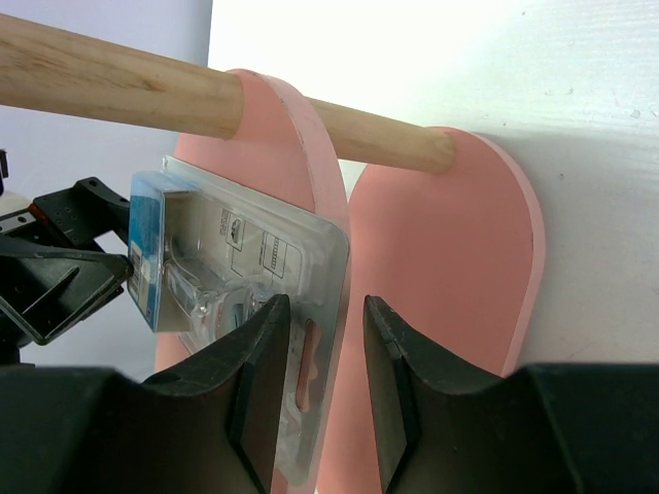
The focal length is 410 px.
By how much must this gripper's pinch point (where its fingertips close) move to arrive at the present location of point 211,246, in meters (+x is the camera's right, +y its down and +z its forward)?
(-0.054, -0.018, 0.048)

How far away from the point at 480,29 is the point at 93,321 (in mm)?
773

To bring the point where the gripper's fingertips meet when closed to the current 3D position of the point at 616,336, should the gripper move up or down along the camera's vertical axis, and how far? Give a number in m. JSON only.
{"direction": "down", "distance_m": 0.034}

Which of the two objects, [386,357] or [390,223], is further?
[390,223]

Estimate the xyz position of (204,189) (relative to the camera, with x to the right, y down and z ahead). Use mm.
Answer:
(-62, -28, 204)

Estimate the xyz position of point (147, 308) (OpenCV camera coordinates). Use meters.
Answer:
(-0.101, 0.035, 0.227)

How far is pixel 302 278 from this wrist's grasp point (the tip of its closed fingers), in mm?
11

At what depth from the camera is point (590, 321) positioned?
9.66 inches

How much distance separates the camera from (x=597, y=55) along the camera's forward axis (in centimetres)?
23.8

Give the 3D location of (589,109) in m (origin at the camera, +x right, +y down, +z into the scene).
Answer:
(0.158, -0.082, 0.242)

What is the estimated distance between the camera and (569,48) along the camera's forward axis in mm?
249

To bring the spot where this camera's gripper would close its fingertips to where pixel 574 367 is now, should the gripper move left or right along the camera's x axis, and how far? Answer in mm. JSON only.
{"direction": "right", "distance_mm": 24}

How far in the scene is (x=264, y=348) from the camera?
96 millimetres

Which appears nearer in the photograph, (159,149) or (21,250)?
(21,250)

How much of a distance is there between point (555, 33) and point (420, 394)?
0.939 ft

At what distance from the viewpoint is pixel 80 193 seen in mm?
352

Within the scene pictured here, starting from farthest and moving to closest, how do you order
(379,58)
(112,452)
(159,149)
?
(159,149) → (379,58) → (112,452)

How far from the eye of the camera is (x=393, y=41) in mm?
363

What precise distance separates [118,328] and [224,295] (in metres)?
0.720

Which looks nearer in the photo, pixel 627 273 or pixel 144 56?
pixel 144 56

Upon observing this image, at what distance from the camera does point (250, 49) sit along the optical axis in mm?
571

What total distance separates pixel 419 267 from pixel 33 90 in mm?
255

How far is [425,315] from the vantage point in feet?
1.015

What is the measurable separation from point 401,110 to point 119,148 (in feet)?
1.765

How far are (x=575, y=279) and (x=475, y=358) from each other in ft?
0.269

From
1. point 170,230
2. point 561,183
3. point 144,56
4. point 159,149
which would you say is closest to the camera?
point 144,56

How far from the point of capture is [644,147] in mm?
222
